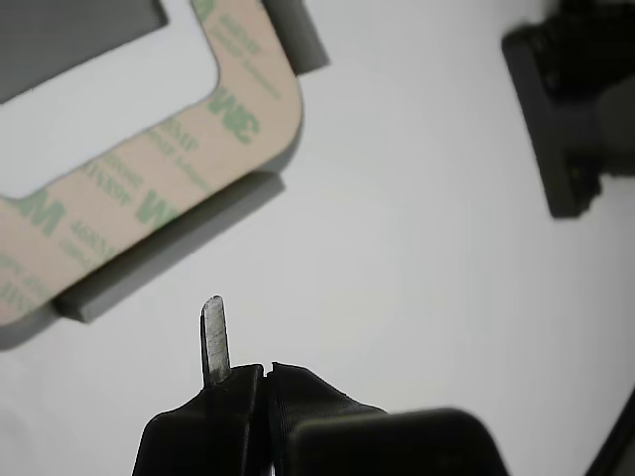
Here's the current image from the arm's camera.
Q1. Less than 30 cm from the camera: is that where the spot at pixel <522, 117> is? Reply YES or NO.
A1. NO

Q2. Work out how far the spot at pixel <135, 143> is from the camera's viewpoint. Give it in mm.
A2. about 215 mm

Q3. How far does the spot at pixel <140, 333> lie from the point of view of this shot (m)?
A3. about 0.28 m

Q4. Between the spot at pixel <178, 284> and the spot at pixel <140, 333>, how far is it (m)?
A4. about 0.03 m

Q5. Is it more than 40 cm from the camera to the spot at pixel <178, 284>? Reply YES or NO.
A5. NO

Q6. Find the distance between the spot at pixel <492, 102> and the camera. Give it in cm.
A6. about 46 cm

